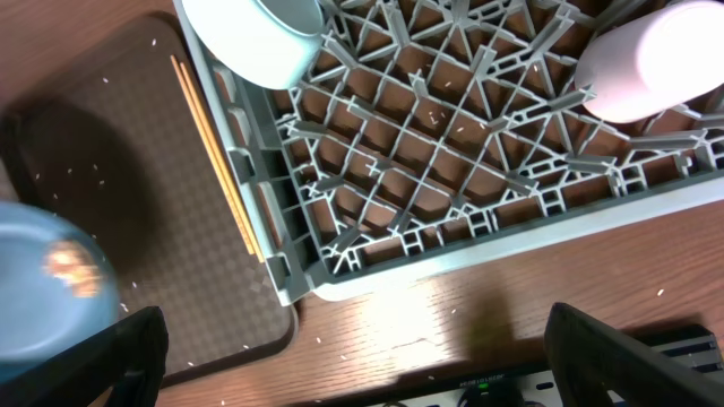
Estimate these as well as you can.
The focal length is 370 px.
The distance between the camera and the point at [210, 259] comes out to 17 inches.
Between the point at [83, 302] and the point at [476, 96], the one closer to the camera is the point at [476, 96].
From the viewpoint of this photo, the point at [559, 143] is 13 inches away.
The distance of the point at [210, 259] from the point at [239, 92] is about 8 inches.
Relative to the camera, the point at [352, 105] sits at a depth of 12 inches.
